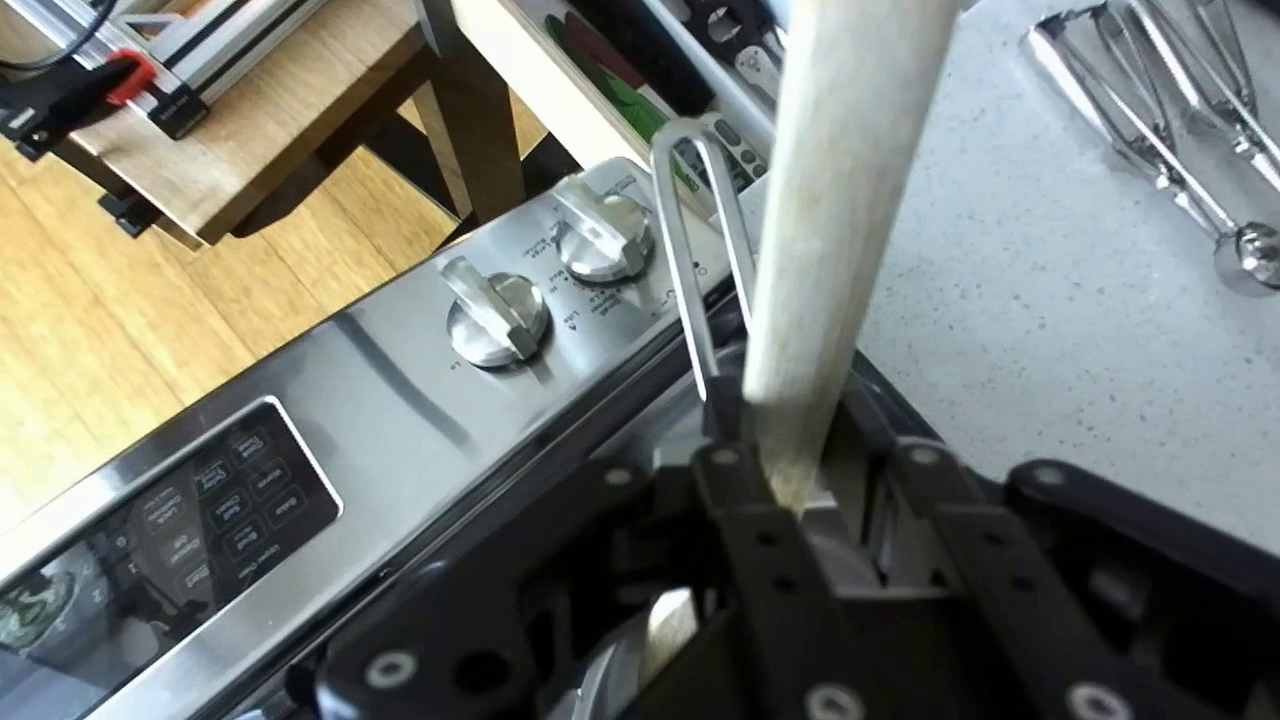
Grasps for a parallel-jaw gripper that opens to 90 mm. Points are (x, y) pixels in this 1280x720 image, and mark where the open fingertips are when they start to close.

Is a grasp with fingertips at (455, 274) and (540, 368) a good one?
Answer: Yes

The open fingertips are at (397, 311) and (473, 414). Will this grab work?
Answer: No

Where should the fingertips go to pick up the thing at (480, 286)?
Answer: [[434, 284], [566, 347]]

